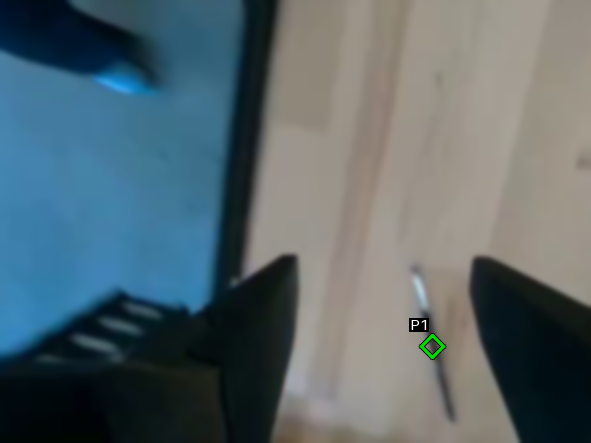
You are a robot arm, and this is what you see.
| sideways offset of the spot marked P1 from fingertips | Right by 5.9 cm. |
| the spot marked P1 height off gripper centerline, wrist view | Down by 18.3 cm. |
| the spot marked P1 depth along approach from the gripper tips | 19.8 cm. |
